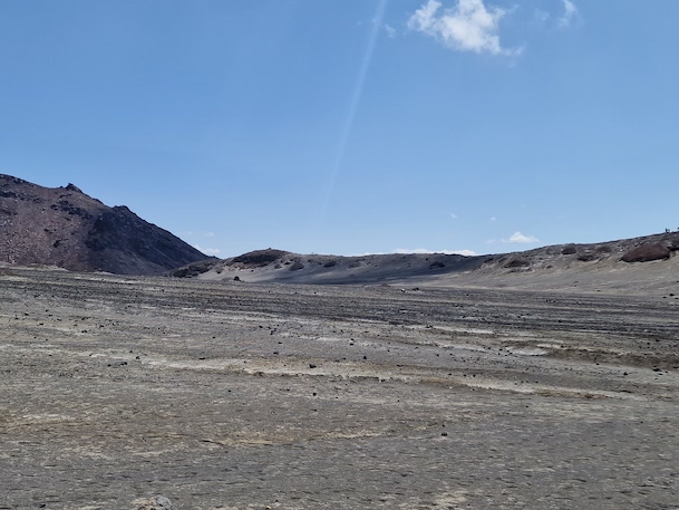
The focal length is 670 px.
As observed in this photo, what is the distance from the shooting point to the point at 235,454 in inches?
352

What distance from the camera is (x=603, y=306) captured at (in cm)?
4668

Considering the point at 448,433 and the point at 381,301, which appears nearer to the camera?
the point at 448,433

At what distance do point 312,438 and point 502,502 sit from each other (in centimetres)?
339

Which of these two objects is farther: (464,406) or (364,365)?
(364,365)

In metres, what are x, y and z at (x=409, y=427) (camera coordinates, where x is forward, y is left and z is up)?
(11.21, -1.18, -2.92)

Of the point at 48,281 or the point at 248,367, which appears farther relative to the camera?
the point at 48,281

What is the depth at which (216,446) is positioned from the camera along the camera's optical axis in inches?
365

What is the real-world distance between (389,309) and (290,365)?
2325cm

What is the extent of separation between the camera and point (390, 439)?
10396 millimetres

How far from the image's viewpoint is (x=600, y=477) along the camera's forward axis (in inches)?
354

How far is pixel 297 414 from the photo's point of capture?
11623 millimetres

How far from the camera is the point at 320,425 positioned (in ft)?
36.0

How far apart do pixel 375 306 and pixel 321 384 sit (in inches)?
1116

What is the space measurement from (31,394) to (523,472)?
27.7 ft

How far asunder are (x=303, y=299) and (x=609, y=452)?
39.0 meters

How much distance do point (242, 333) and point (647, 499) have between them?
1733 cm

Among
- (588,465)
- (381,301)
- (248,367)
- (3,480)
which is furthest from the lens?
(381,301)

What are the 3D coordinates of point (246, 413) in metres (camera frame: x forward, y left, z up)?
(11.44, 1.61, -2.76)

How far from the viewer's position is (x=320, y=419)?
11.4 metres

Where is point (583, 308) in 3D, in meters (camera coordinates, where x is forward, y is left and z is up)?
(44.12, -15.67, -3.55)

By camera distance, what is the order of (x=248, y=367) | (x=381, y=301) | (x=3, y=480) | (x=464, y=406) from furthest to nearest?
(x=381, y=301) > (x=248, y=367) > (x=464, y=406) > (x=3, y=480)

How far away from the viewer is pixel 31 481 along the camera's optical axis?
7202 millimetres
